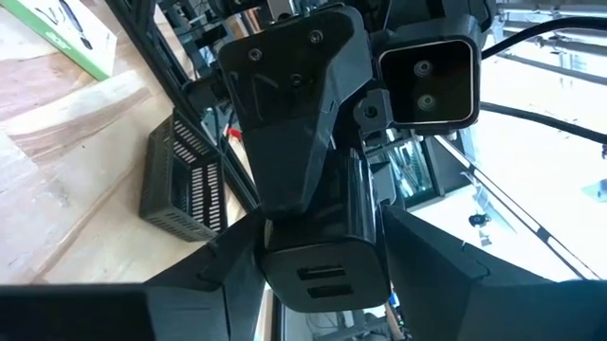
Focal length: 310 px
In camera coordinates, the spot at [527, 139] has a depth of 132.0in.
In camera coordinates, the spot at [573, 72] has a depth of 102.5in.
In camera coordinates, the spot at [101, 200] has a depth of 11.7in.
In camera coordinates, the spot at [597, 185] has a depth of 104.7in.
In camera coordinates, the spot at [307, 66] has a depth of 4.4in.
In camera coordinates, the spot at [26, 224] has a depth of 8.8in.
